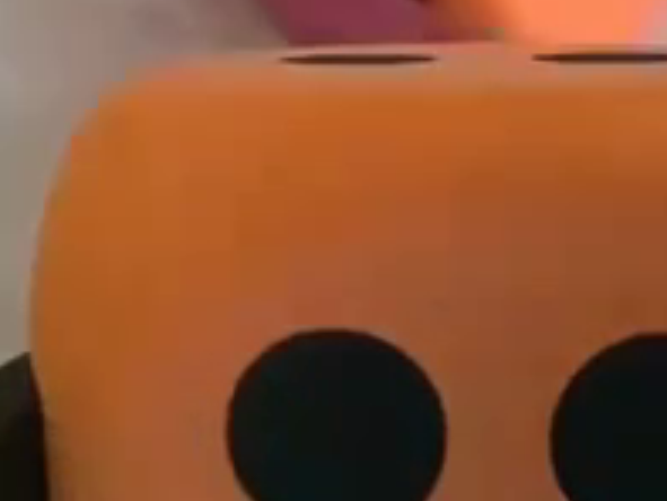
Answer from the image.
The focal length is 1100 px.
### How far apart, point to point, are point (242, 252) and point (380, 333), in mm? Leave out the unit.
12

### Point (126, 221) to point (59, 455), how far, in mm? Leave out the unit.
21

### Find the real distance, not the image one, between point (431, 316) and point (93, 228). I need it in mm. Leave out the unit.
27

